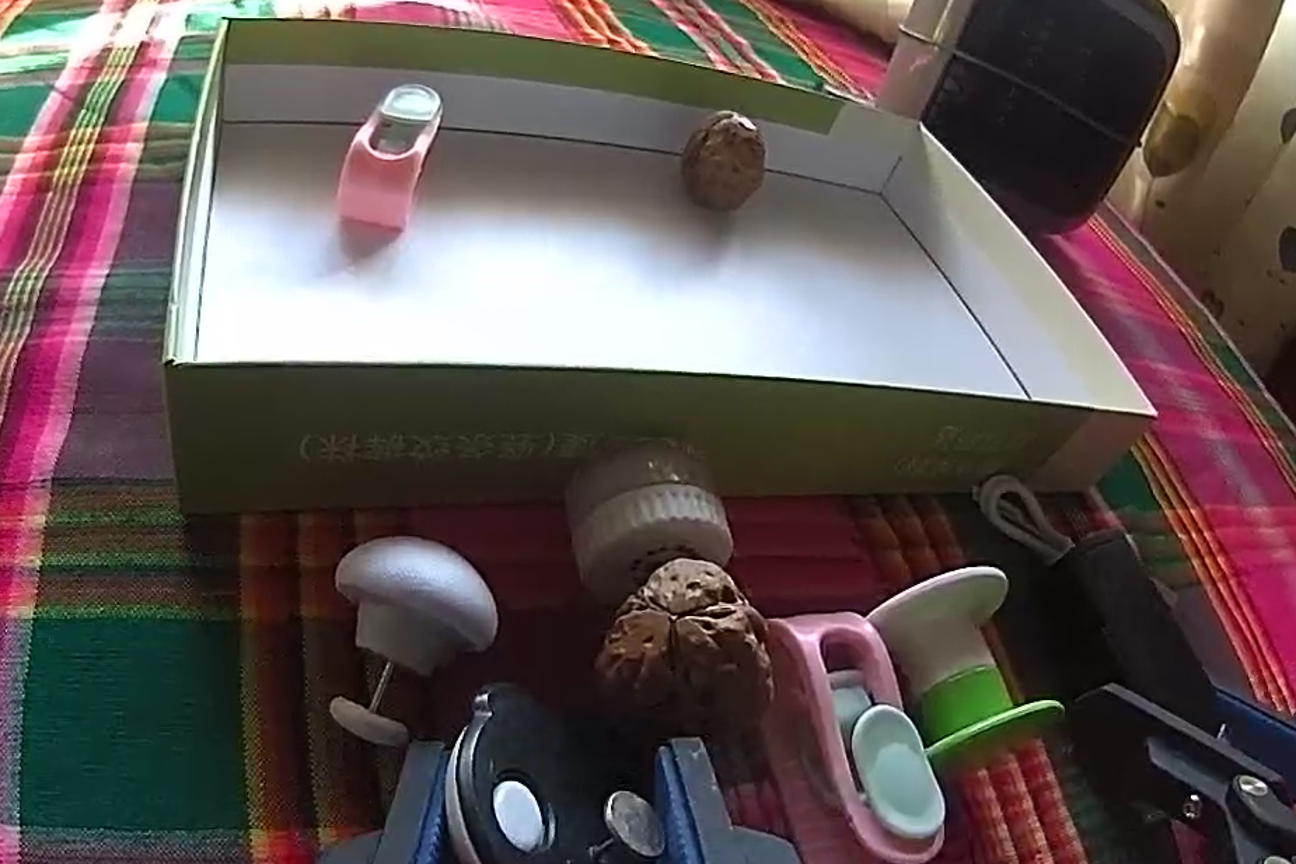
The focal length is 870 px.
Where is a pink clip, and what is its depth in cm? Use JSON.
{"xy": [384, 158], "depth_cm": 18.4}
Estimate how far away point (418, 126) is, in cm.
19.6
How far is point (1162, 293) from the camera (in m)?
0.36
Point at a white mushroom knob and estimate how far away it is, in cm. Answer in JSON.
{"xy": [423, 601], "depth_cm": 11.9}
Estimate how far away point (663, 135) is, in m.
0.25
